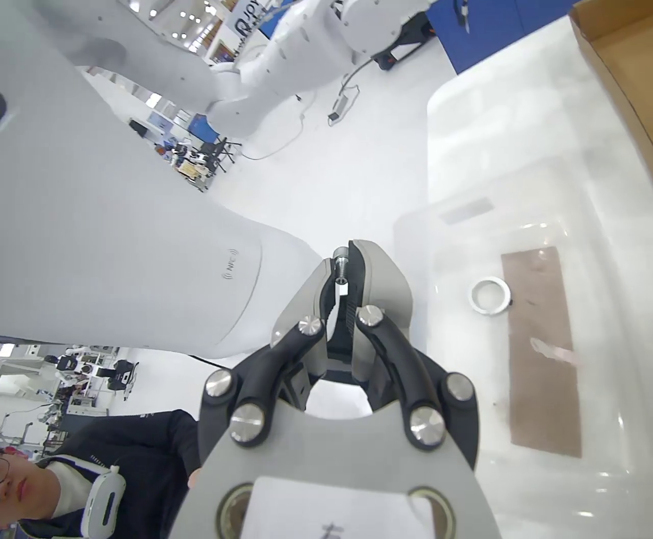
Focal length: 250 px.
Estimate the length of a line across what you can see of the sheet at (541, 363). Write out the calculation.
Real size: about 21.5 cm
Edges: (535, 249), (546, 451)
Size in the image = sqrt((546 - 535)^2 + (451 - 249)^2) = 202 px
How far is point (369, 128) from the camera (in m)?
2.213
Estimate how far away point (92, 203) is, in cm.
18.6
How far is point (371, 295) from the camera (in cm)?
10.2
